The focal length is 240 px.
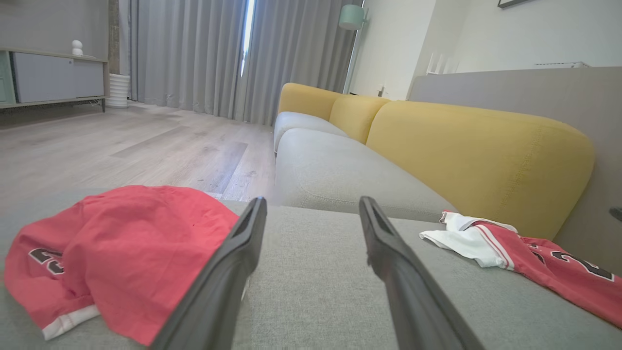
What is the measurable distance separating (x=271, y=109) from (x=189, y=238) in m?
3.467

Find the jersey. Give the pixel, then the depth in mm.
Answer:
(539, 264), 373 mm

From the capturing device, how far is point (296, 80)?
3.392 meters

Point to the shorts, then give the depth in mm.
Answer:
[121,243], 189 mm

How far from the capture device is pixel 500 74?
1.078 metres

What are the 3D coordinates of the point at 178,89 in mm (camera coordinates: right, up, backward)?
(-1827, 1331, -3229)

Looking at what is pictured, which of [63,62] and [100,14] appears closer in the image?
[63,62]

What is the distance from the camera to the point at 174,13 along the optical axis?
2905mm

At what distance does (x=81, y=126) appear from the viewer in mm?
1727

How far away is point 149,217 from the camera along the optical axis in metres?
0.248

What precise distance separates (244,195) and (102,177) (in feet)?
2.234

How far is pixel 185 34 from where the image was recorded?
2.998 m

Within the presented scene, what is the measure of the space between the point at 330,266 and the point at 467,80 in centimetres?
145.9

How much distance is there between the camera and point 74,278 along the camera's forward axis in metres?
0.179

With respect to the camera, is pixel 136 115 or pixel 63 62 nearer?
pixel 63 62

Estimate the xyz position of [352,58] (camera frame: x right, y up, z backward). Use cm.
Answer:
(58.2, 180.6, -333.5)

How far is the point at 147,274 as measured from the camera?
7.27 inches

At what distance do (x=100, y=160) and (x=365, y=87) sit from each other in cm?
248.6

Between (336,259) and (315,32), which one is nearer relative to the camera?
(336,259)
